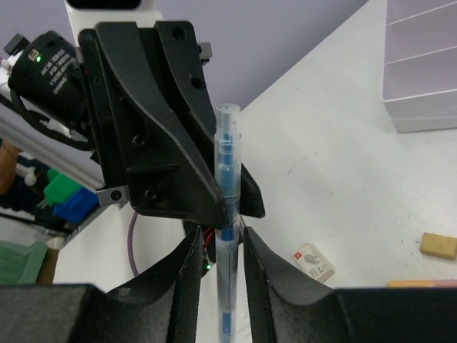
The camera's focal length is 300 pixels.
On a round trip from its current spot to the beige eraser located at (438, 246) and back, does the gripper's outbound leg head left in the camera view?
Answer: No
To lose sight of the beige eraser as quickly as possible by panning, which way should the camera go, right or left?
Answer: Left
